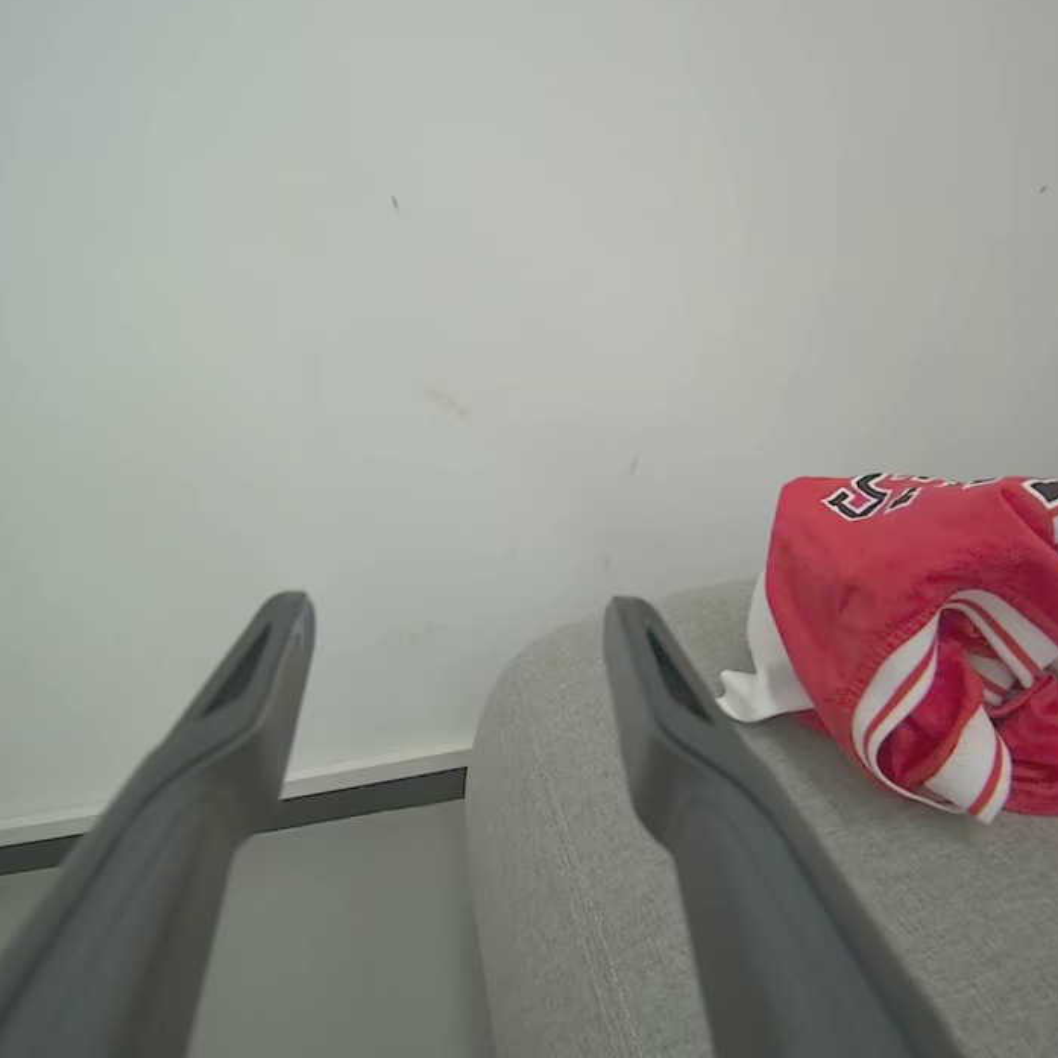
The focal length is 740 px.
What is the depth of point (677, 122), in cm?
55.8
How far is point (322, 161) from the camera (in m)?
0.549
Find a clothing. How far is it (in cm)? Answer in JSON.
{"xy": [975, 635], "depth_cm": 25.8}
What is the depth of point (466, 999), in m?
0.603
